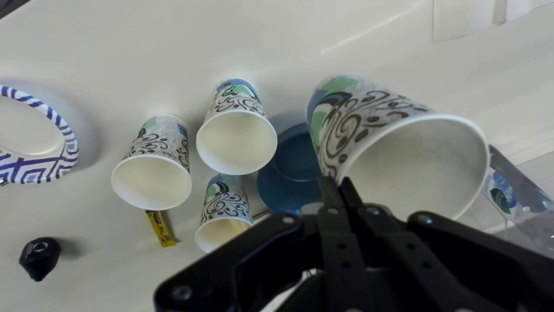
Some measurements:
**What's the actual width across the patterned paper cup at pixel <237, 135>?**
About 8.4 cm.

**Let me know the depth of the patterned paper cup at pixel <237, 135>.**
About 40.8 cm.

